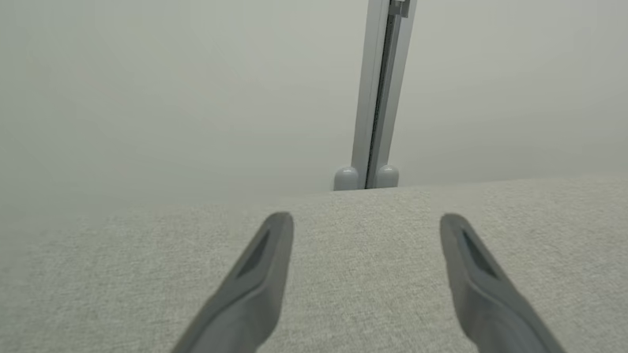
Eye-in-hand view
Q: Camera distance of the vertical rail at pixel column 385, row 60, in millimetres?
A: It's about 578 mm away.
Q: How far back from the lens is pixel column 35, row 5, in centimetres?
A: Pixel column 35, row 5 sits about 46.7 cm away.
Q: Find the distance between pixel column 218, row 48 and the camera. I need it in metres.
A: I'd estimate 0.517 m.
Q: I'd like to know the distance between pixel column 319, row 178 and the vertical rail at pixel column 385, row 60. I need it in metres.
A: It's about 0.208 m.
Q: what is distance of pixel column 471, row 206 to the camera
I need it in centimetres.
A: About 29.9 cm from the camera.
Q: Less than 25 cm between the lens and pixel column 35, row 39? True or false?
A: False.
